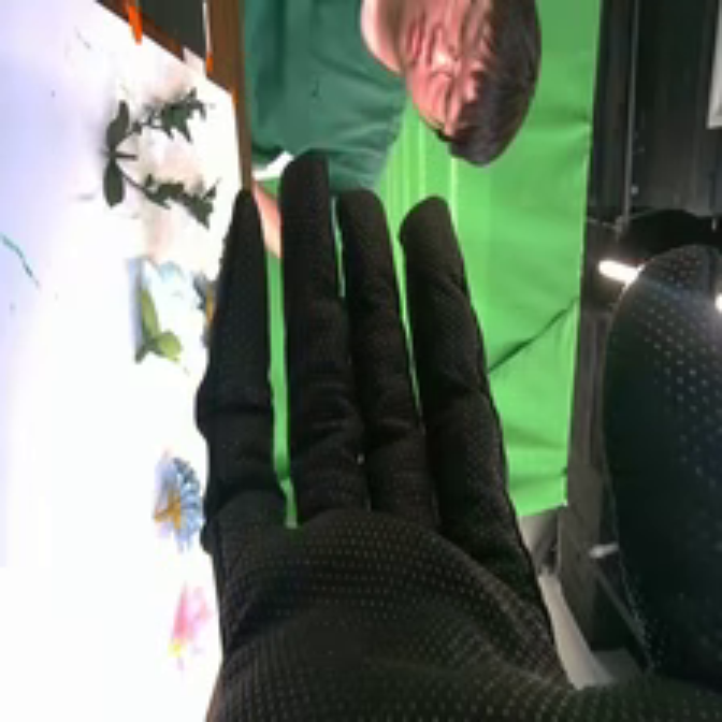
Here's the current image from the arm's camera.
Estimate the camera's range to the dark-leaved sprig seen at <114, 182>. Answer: The dark-leaved sprig seen at <114, 182> is at a depth of 0.21 m.
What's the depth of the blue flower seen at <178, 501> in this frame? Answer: The blue flower seen at <178, 501> lies at roughly 0.24 m from the camera.
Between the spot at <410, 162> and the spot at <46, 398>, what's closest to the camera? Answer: Of the spot at <410, 162> and the spot at <46, 398>, the shallower in depth is the spot at <46, 398>.
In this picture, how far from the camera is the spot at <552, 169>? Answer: Relative to the camera, the spot at <552, 169> sits at a depth of 1.31 m.
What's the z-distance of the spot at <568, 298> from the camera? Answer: Relative to the camera, the spot at <568, 298> sits at a depth of 1.34 m.
